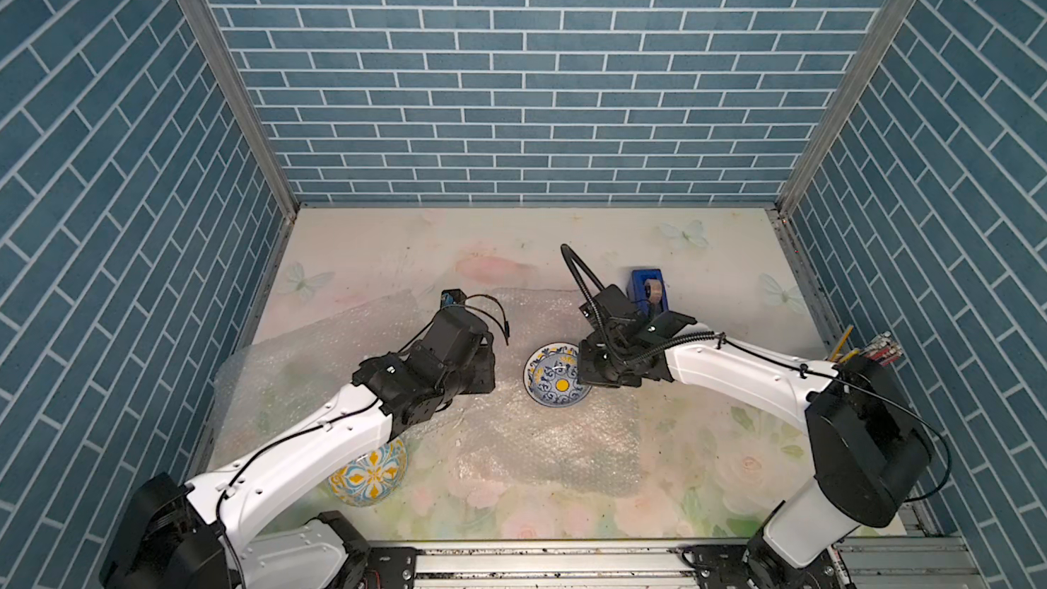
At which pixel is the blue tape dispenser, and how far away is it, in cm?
(639, 277), 102.5 cm
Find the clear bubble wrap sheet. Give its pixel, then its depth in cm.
(293, 355), 98.1 cm
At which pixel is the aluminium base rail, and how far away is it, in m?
(925, 574), 0.773 m
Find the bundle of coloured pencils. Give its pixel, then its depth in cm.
(840, 354), 85.4 cm
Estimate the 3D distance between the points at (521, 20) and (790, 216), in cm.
81.5
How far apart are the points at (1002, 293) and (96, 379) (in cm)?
123.2
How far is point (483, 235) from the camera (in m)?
1.183
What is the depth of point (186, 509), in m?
0.431
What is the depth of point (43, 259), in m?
0.610
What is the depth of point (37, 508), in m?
0.610
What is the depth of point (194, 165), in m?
0.908
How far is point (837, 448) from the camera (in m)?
0.454
